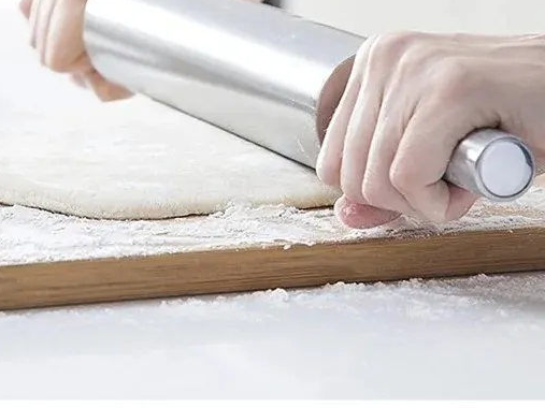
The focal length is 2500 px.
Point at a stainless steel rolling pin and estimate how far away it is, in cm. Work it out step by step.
Location: (255, 74)
Edge pixels: (87, 6), (532, 180)
Apparent size = sqrt((532 - 87)^2 + (180 - 6)^2) = 478 px
Actual size: about 26.2 cm
Distance = focal length * actual size / apparent size = 2500 * 26.2 / 478 = 137.0 cm
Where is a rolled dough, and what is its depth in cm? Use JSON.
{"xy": [106, 163], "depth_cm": 135.0}
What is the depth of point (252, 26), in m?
1.37
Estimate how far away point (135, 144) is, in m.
1.39
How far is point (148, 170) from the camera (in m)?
1.34
